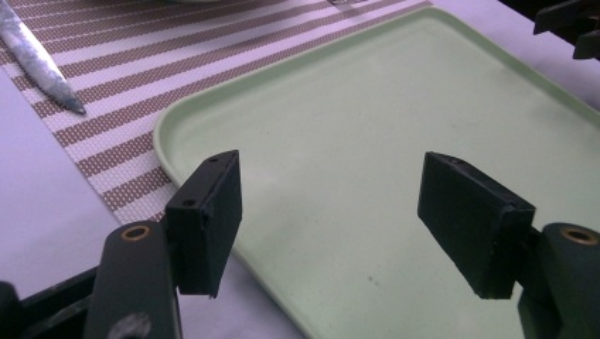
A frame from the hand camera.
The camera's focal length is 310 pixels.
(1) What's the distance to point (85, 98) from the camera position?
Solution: About 0.171 meters
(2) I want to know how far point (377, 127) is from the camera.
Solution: About 0.224 meters
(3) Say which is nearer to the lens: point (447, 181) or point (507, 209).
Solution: Point (507, 209)
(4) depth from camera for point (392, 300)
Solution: About 0.151 meters
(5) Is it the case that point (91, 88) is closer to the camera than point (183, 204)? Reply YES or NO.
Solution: NO
